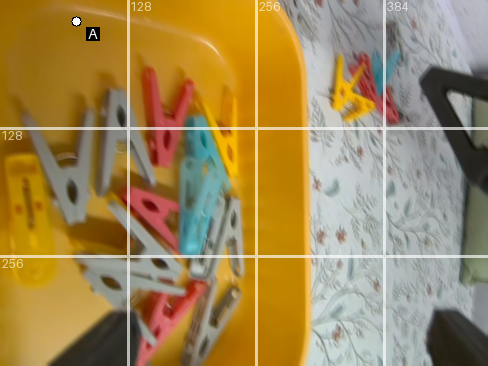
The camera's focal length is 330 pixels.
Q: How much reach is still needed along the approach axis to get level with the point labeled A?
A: 121mm.
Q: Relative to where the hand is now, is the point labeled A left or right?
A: Left.
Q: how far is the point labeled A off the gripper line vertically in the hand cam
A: Up: 64mm.
